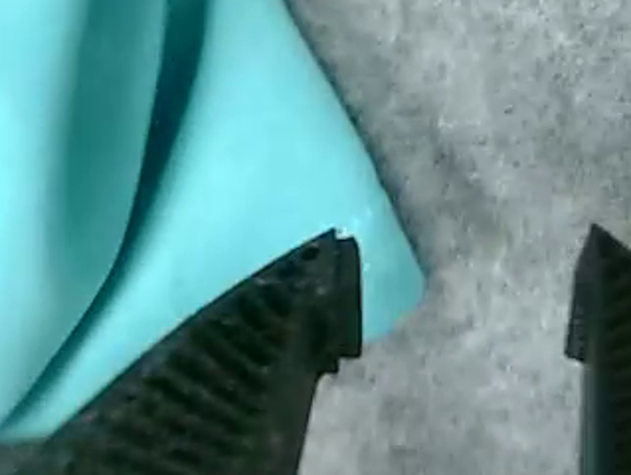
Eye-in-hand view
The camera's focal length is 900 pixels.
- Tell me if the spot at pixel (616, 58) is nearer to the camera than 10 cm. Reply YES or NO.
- NO
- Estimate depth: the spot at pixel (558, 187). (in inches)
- Roughly 6.1 in.
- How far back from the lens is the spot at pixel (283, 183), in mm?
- 159 mm.
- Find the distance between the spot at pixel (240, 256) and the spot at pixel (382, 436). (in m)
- That's roughly 0.046 m.
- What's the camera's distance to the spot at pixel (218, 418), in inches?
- Roughly 3.9 in.
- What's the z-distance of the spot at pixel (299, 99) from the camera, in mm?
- 153 mm.
